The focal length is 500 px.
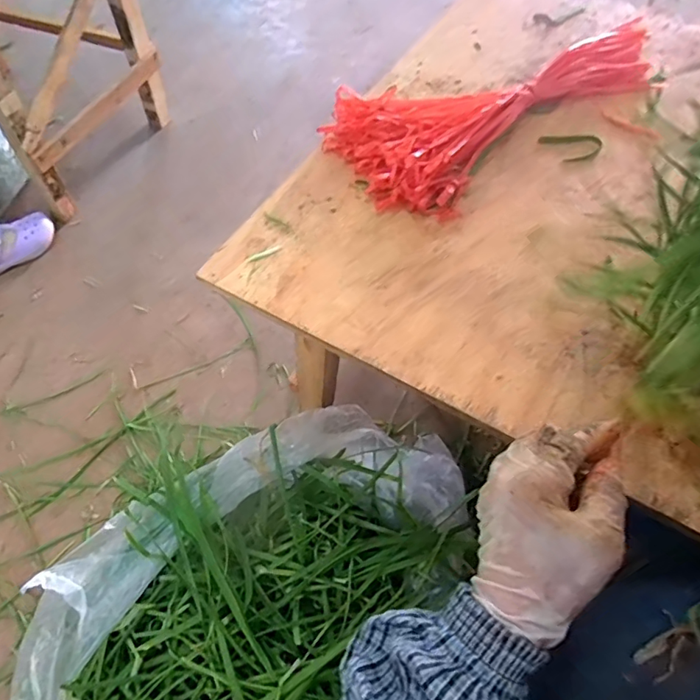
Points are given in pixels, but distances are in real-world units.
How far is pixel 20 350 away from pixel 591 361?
1058 millimetres

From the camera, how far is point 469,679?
24.4 cm

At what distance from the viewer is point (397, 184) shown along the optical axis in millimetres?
491

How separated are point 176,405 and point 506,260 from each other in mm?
669

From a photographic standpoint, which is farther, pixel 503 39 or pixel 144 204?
pixel 144 204

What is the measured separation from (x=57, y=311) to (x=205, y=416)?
18.01 inches

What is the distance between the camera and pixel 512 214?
495 millimetres

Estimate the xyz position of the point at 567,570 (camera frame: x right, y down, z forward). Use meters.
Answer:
(0.107, 0.110, 0.256)

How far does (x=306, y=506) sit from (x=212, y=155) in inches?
42.80

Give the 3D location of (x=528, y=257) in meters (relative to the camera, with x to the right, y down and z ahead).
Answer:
(0.152, -0.078, 0.471)

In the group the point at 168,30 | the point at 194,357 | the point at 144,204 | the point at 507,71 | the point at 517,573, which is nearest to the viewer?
the point at 517,573

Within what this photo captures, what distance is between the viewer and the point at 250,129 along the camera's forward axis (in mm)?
1404

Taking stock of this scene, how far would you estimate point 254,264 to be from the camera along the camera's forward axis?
0.459m

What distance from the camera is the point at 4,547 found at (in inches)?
29.91

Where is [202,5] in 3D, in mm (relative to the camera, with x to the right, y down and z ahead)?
(-573, -1295, 1961)

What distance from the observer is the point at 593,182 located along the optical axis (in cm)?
52.2

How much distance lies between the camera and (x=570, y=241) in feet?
1.567

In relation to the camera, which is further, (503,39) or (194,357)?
(194,357)

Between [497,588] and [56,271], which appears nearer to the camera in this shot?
[497,588]

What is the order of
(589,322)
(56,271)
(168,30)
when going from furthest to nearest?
(168,30) → (56,271) → (589,322)

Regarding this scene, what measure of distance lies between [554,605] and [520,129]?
1.512 feet

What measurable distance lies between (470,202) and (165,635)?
0.539 m

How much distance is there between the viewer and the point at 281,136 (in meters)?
1.363
